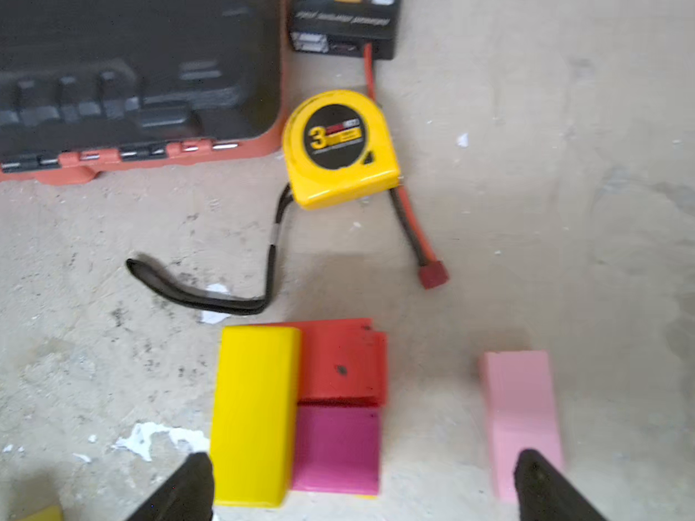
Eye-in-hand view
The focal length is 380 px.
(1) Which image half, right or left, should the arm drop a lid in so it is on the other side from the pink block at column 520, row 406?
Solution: left
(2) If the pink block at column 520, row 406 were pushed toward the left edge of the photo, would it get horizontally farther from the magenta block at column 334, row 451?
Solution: no
